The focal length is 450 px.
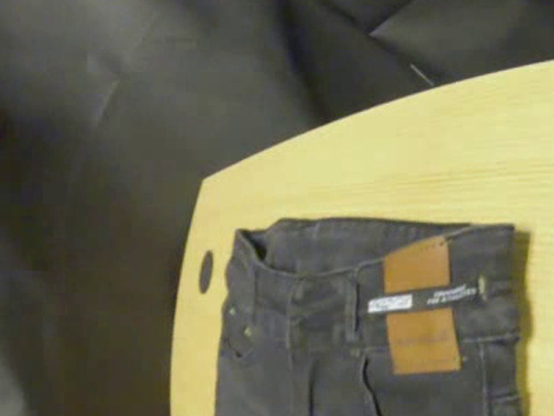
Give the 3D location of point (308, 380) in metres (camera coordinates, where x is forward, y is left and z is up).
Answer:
(0.267, -0.015, -0.123)

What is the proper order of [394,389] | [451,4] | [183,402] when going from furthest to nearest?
[451,4], [183,402], [394,389]

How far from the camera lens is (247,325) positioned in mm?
358

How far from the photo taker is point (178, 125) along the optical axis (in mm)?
650

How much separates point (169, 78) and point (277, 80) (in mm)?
168

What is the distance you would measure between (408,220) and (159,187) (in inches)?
19.36

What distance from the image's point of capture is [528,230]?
15.9 cm

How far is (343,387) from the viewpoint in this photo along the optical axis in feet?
0.773

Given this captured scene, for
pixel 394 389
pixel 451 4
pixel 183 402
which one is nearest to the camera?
pixel 394 389

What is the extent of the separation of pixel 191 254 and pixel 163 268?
0.056m

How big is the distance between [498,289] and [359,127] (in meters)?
0.180

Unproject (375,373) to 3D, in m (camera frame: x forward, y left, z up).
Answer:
(0.215, -0.049, -0.099)

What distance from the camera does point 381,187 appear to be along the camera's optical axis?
0.849ft

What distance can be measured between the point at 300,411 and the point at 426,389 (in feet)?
0.389

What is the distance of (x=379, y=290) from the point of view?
0.730ft

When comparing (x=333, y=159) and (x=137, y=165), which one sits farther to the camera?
(x=137, y=165)

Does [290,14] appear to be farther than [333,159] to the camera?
Yes

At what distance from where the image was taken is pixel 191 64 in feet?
2.078

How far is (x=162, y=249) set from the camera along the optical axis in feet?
2.119

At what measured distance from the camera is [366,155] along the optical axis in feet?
0.931

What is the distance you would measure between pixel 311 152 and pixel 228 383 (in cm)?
23.4

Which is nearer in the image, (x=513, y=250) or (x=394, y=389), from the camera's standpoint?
(x=513, y=250)

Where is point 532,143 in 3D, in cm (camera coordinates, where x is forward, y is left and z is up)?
(17.1, -10.7, 3.7)
